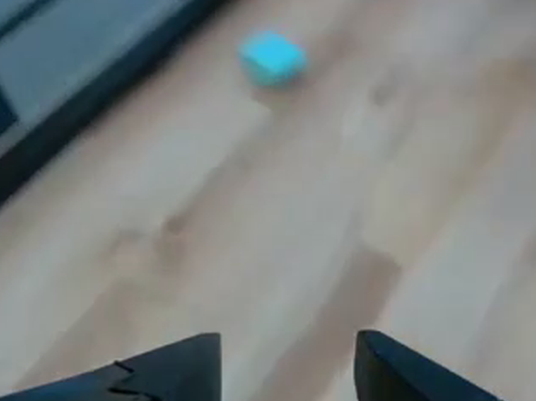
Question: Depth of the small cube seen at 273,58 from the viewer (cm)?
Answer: 36.6 cm

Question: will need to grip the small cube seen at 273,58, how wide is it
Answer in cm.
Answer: 3.6 cm

